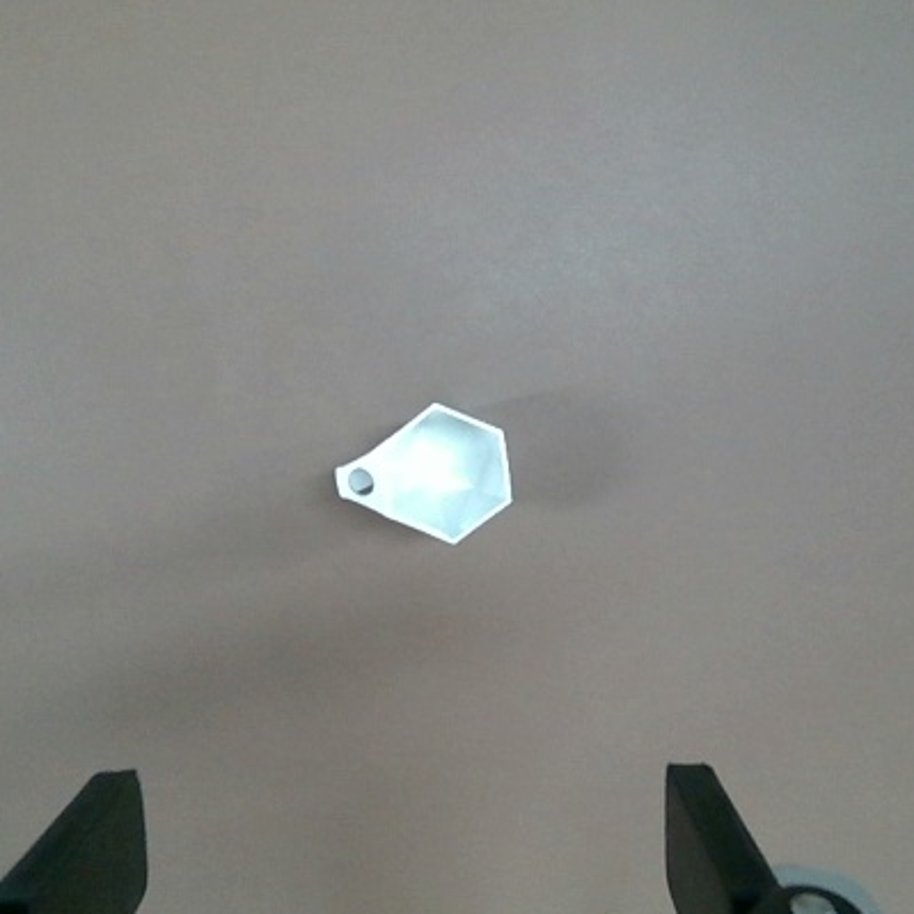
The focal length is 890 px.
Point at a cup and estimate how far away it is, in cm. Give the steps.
Pixel: (434, 473)
Endpoints: (383, 515), (503, 434)
Size in the image = √((503 - 383)² + (515 - 434)²) = 145 px
Physical size ≈ 10.0 cm
Distance = focal length · physical size / size in the image = 890 · 10.0 / 145 = 61.4 cm
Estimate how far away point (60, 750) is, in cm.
67.3
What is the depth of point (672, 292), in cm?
61.8
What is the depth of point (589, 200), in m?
0.612
